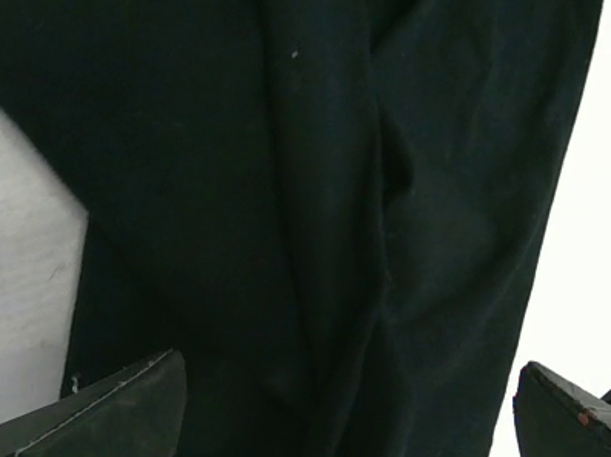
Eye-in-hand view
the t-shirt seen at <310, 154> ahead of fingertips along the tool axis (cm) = 6.2
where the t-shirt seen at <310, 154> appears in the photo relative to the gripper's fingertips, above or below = above
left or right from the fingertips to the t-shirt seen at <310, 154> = left
